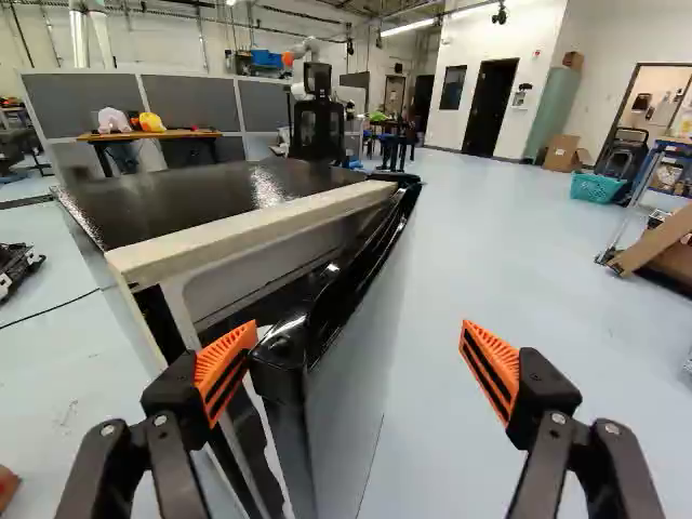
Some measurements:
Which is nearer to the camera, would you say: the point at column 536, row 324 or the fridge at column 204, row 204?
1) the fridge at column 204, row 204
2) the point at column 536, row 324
1
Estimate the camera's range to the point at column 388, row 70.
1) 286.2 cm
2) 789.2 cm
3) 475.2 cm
2
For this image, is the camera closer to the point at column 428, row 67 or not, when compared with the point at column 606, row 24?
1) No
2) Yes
1
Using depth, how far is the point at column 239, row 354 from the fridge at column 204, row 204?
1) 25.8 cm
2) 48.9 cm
1
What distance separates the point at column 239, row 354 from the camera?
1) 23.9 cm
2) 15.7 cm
2
